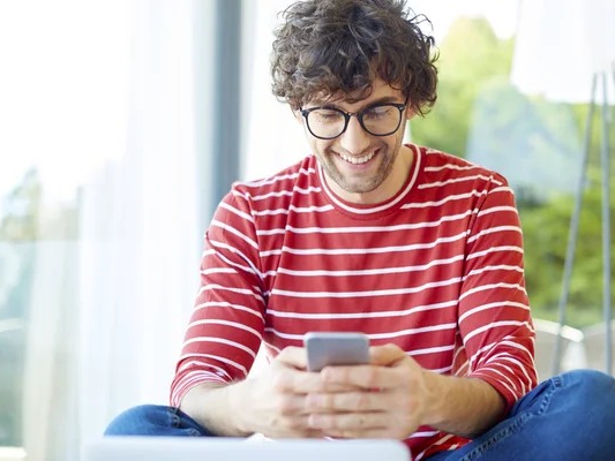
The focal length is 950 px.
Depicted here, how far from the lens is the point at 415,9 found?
123 inches

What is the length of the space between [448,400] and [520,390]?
0.18 meters

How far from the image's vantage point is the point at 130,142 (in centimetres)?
227

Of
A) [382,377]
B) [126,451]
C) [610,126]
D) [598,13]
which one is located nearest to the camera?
[126,451]

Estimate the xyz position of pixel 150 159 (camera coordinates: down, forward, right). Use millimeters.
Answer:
(-179, 2394, -395)

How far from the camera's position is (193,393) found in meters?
1.50

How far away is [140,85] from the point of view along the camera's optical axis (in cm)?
232

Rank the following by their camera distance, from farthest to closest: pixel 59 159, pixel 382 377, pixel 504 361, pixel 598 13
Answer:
1. pixel 598 13
2. pixel 59 159
3. pixel 504 361
4. pixel 382 377

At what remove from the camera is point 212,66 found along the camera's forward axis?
115 inches

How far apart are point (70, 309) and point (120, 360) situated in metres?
0.26

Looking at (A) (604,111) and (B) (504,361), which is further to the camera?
(A) (604,111)

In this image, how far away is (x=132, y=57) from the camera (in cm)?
228

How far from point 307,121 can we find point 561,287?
1790 mm

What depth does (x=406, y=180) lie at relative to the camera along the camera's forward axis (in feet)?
5.71

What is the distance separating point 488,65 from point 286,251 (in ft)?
5.82

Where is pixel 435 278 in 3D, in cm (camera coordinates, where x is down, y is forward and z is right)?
(8, 165, 22)

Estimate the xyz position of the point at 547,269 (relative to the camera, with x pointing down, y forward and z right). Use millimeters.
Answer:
(131, 3224, 810)

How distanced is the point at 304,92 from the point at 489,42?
5.69 feet

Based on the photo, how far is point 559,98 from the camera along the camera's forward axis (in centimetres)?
284

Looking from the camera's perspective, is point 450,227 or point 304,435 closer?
point 304,435

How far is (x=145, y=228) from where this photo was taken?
2.37m

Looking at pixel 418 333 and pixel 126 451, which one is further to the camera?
pixel 418 333

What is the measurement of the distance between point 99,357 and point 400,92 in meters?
0.96
